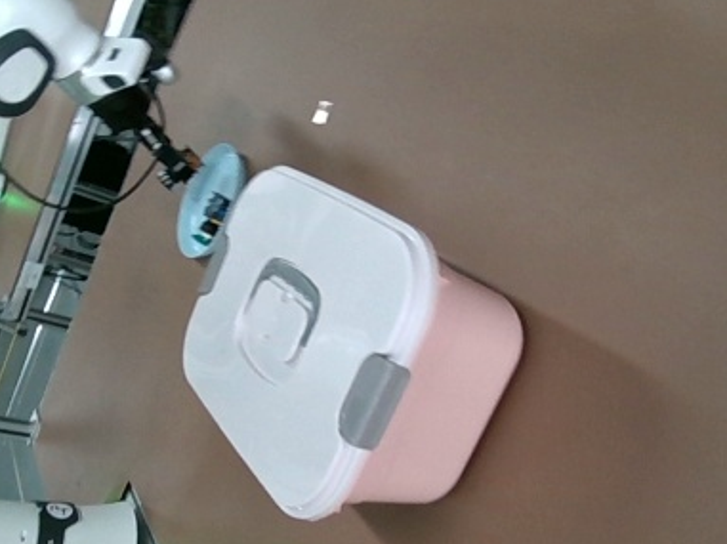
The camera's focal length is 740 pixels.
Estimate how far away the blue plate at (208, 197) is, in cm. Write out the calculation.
Actual size ≈ 18.0 cm
Edge pixels: (181, 253), (233, 149)
Size in pixels = √((233 − 181)² + (253 − 149)²) = 116 px
Distance = focal length × actual size ÷ size in pixels = 740 × 18.0 ÷ 116 = 114.8 cm
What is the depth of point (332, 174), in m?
0.92
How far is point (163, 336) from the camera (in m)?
1.22
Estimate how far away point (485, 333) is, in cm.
58.3
